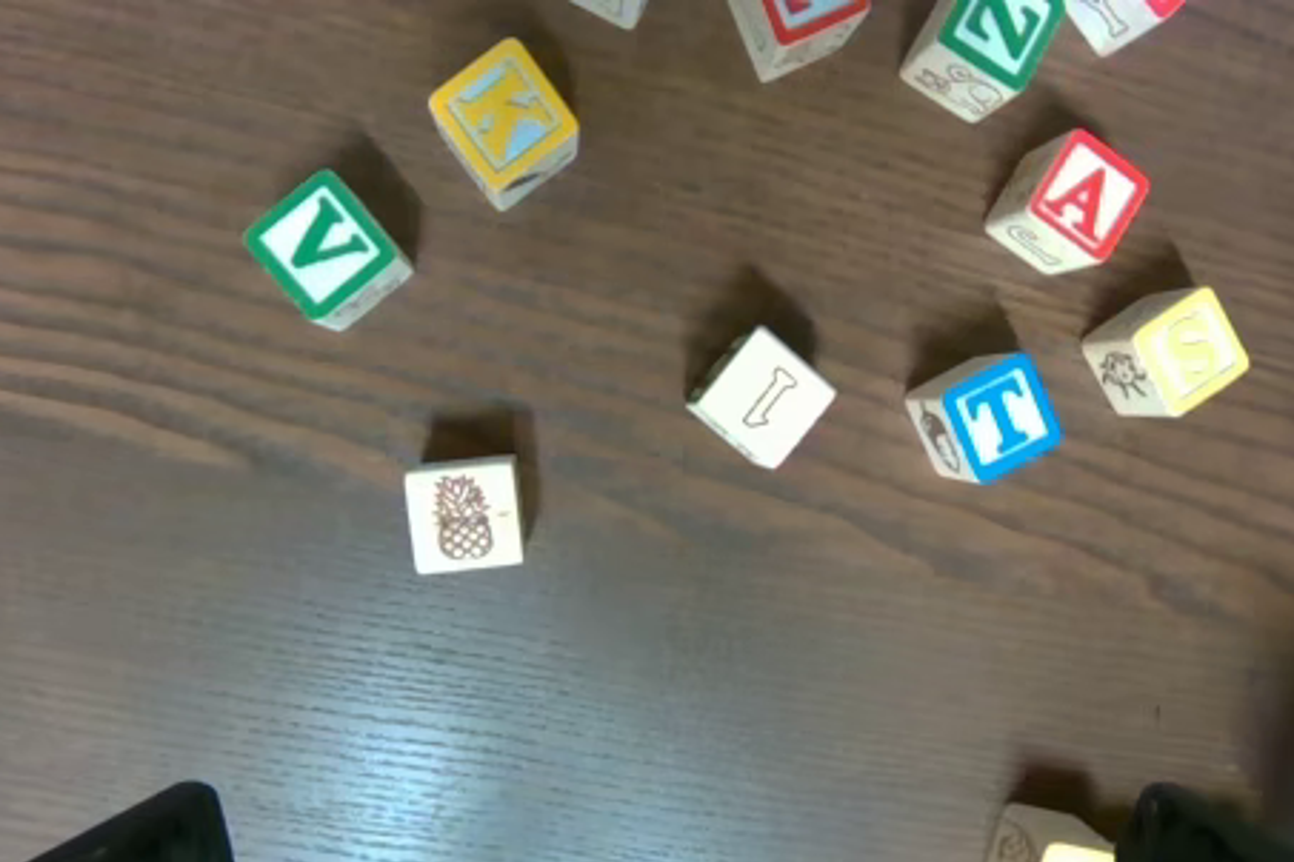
What depth would a depth sensor at the camera report for the pineapple block seen at (467, 489)?
About 261 millimeters
Let me know whether the pineapple block seen at (467, 489) exceeds 15 millimeters in width. Return a boolean.
True
